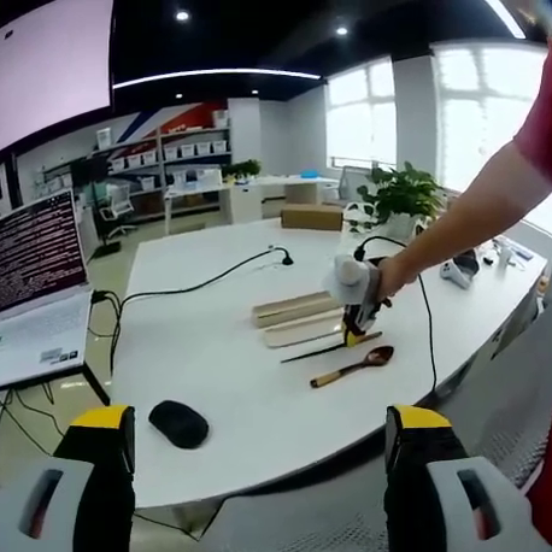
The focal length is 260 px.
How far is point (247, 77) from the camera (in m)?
3.44
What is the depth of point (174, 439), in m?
0.32
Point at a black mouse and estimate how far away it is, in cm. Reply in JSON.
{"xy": [186, 428], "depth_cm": 32.6}
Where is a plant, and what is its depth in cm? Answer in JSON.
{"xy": [405, 192], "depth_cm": 97.3}
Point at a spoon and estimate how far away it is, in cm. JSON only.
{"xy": [381, 354], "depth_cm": 44.9}
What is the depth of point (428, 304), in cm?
58.1
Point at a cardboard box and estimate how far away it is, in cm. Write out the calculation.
Location: (322, 217)
Endpoints: (281, 215), (341, 218)
Size in the image = √((341 - 281)² + (218 - 215)²) = 60 px
Actual size ≈ 27.7 cm
Distance from the camera = focal length · actual size / size in the image = 260 · 27.7 / 60 = 120.0 cm
